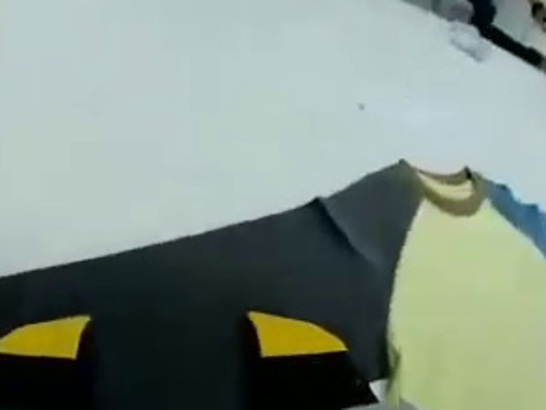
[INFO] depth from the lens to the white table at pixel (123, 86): 32.5 cm
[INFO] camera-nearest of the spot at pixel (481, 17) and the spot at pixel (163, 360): the spot at pixel (163, 360)
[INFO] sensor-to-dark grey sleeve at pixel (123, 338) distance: 19.4 cm
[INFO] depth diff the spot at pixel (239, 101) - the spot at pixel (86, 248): 15.4 cm
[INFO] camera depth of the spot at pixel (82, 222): 22.7 cm
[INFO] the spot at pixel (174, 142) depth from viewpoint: 30.3 cm
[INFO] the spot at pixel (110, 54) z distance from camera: 35.1 cm
